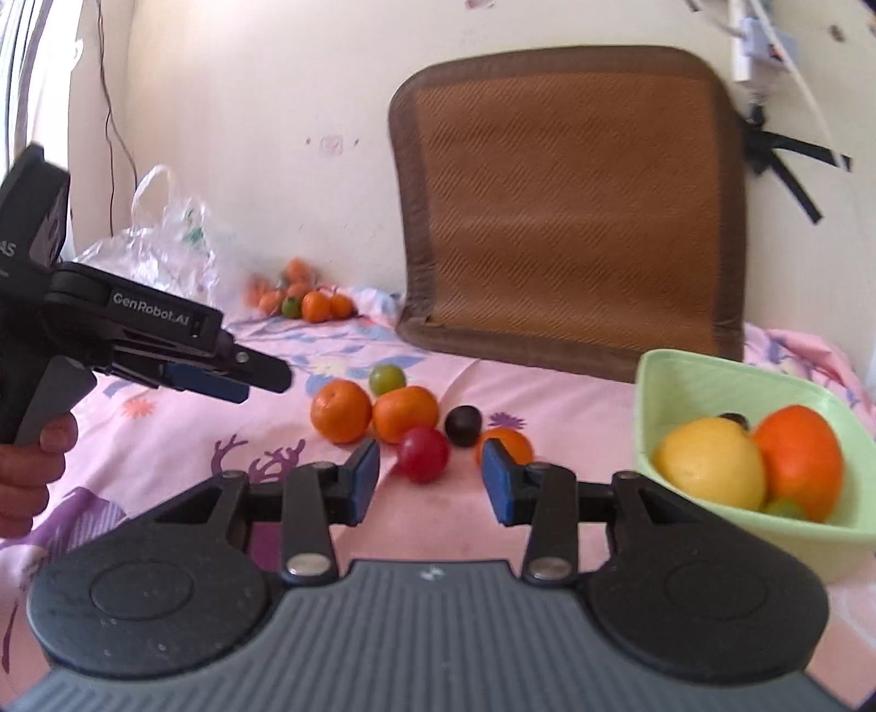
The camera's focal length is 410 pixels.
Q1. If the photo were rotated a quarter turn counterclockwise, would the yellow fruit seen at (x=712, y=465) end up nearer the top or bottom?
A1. top

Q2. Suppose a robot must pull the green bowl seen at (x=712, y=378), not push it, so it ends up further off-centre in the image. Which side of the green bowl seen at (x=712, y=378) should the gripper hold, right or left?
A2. right

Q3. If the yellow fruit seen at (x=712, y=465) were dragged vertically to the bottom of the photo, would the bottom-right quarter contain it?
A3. yes

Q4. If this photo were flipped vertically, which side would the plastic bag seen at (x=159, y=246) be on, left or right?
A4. left

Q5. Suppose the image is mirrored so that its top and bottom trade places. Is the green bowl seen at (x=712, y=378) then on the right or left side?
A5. right

